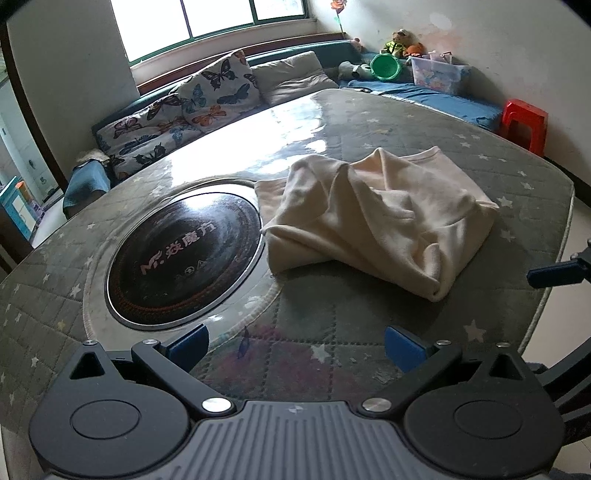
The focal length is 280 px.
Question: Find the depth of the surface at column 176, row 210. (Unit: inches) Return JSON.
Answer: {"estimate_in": 15.1}

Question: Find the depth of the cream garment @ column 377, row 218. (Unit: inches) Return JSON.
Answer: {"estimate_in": 8.4}

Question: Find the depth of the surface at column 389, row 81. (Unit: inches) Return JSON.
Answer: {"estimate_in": 67.5}

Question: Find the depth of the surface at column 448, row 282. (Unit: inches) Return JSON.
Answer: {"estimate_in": 7.3}

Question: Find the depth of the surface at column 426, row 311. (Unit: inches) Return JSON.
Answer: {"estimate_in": 8.4}

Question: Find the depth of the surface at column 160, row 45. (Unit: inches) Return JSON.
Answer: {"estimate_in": 67.3}

